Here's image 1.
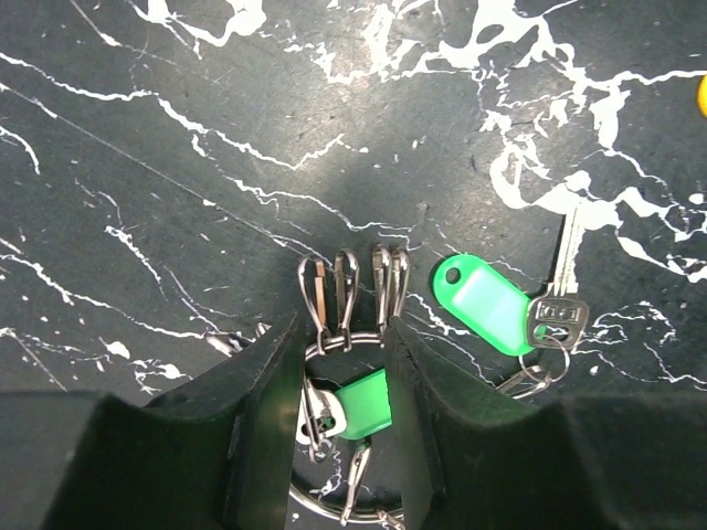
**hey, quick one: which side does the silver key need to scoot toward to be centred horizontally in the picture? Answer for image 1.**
left

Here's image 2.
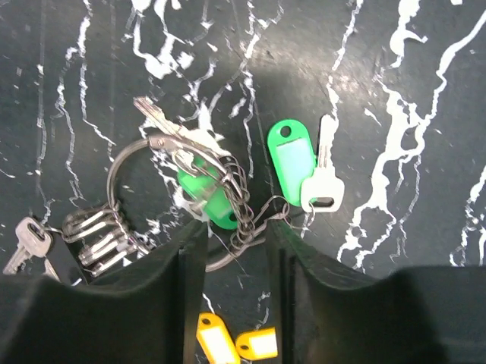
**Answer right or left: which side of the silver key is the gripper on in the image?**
right

